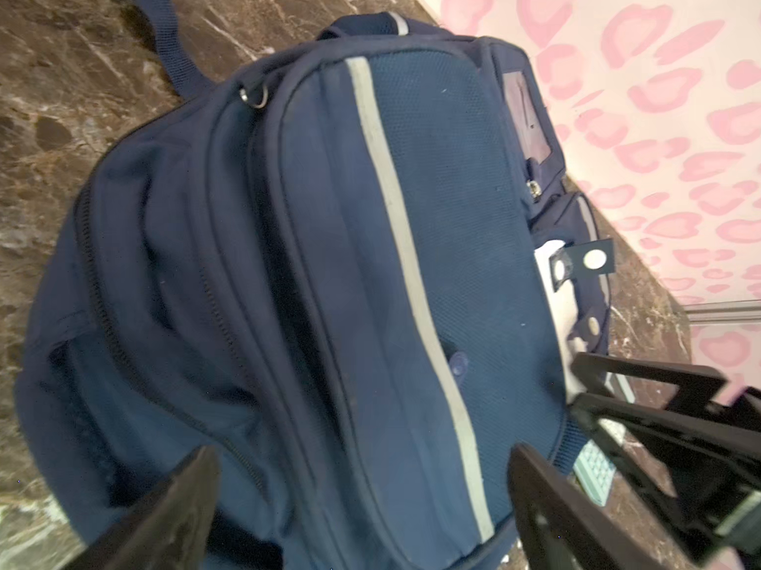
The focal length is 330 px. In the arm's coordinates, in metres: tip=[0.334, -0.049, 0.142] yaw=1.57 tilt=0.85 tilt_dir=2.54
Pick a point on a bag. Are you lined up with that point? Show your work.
Bag: pixel (321, 295)
Going straight down, the gripper lands at: (313, 441)
Offset right in the picture ≈ -0.003 m
Offset up in the picture ≈ 0.047 m
Picture right, in the arm's axes = (cos(yaw), sin(yaw)) = (cos(1.57), sin(1.57)) = (0.001, 1.000)
Picture up, in the arm's axes = (-sin(yaw), cos(yaw)) = (-1.000, 0.001)
Move = offset right × picture right + offset up × picture up = -0.003 × (0.001, 1.000) + 0.047 × (-1.000, 0.001) = (-0.047, -0.003) m
Goal = tip + move = (0.334, -0.049) + (-0.047, -0.003) = (0.287, -0.052) m
Length of the move = √((-0.047)² + (-0.003)²) = 0.047 m
Lined up (within 0.02 m)? 0.047 ≥ 0.02, so no
